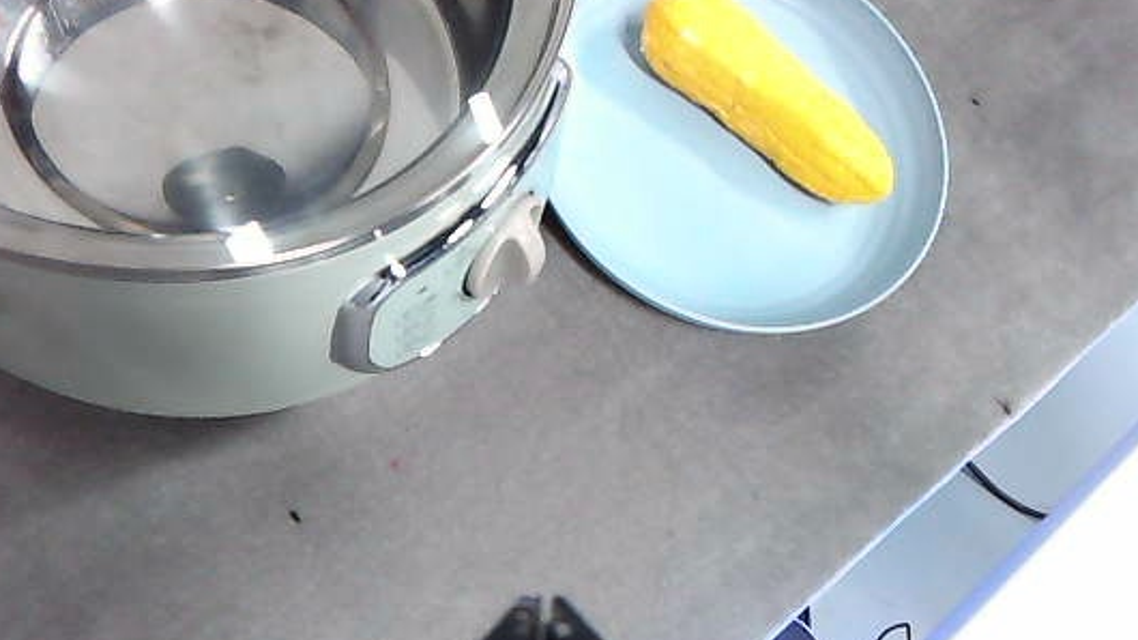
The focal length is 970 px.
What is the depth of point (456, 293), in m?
0.314
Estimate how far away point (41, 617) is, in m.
0.344
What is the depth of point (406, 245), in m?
0.275
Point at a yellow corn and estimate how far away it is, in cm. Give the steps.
Position in the image: (705, 44)
Edges: (654, 1), (882, 196)
Apparent size = √((882 − 654)² + (196 − 1)²) = 300 px
Physical size ≈ 13.2 cm
Distance from the camera = focal length × physical size / apparent size = 970 × 13.2 / 300 = 42.7 cm
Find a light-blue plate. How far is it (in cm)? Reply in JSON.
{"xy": [677, 207], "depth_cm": 43.2}
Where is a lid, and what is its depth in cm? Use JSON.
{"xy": [89, 86], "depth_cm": 36.9}
